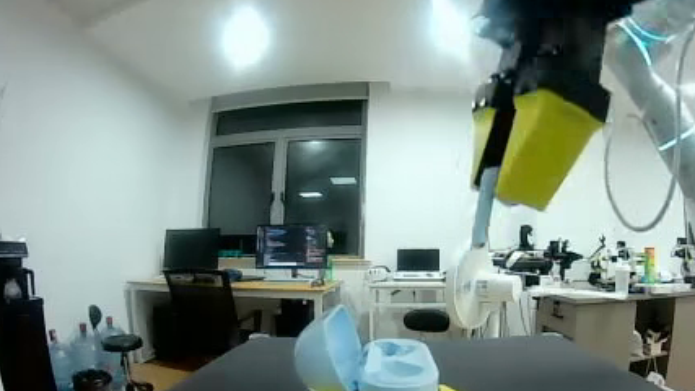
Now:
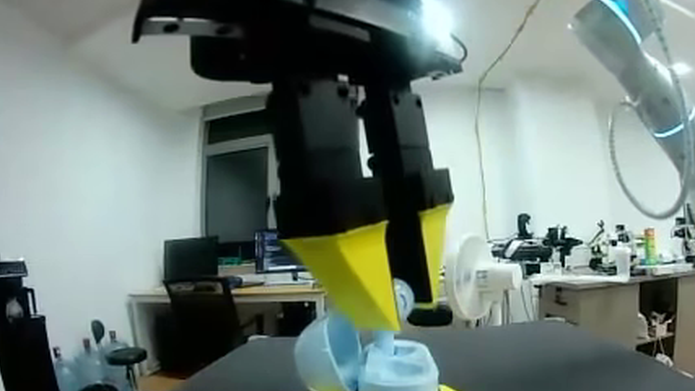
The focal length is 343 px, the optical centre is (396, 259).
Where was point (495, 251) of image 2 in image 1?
[496, 261]
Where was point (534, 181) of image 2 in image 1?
hidden
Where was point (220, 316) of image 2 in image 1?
[218, 309]
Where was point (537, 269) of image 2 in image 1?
[537, 281]
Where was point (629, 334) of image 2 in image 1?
[623, 351]
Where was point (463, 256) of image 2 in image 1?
[464, 265]
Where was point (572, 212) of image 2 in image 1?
[568, 226]
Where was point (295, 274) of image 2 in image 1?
[295, 271]
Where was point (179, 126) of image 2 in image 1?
[188, 116]
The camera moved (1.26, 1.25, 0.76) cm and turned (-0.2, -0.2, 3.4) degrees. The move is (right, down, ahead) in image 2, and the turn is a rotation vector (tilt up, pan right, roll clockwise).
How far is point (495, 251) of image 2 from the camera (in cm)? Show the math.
Match in image 1: (496, 261)
Lens distortion: small
Without the rotation = (496, 261) rotated by (0.2, 0.2, -3.4) degrees = (497, 254)
Parallax in y = 254 - 251 = 3 px, too small to triangulate
Depth by eye ≈ 185.5 cm
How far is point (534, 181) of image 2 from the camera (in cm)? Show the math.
Match in image 1: hidden, so can't triangulate
Depth by eye ≈ 264.7 cm
